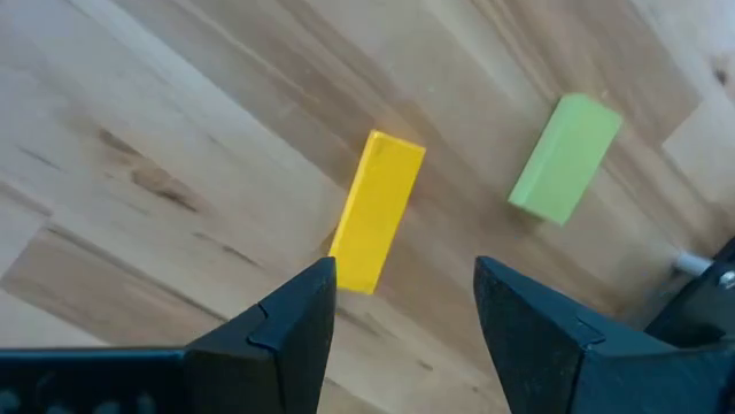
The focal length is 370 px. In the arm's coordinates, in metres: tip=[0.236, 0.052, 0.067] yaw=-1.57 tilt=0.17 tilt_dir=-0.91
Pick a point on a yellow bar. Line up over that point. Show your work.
Yellow bar: at (376, 212)
Going straight down, the gripper lands at: (378, 210)
Error right in the image ≈ -0.001 m
Error up in the image ≈ -0.001 m
Image right, in the arm's axes = (cos(yaw), sin(yaw)) = (cos(-1.57), sin(-1.57)) = (0.001, -1.000)
Image up, in the arm's axes = (-sin(yaw), cos(yaw)) = (1.000, 0.001)
Move = error right * image right + error up * image up = -0.001 * (0.001, -1.000) + (-0.001) * (1.000, 0.001) = (-0.001, 0.001) m
Target = tip + move = (0.236, 0.052) + (-0.001, 0.001) = (0.235, 0.053) m
Length of the move = sqrt((-0.001)^2 + 0.001^2) = 0.001 m
Lined up before moving (within 0.02 m)? 0.001 < 0.02, so yes
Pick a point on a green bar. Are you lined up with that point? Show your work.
Green bar: at (566, 174)
Going straight down, the gripper lands at: (378, 210)
Error right in the image ≈ 0.097 m
Error up in the image ≈ 0.014 m
Image right, in the arm's axes = (cos(yaw), sin(yaw)) = (cos(-1.57), sin(-1.57)) = (0.001, -1.000)
Image up, in the arm's axes = (-sin(yaw), cos(yaw)) = (1.000, 0.001)
Move = error right * image right + error up * image up = 0.097 * (0.001, -1.000) + 0.014 * (1.000, 0.001) = (0.014, -0.097) m
Target = tip + move = (0.236, 0.052) + (0.014, -0.097) = (0.250, -0.045) m
Length of the move = sqrt(0.014^2 + (-0.097)^2) = 0.098 m
Lined up (within 0.02 m)? 0.098 >= 0.02, so no
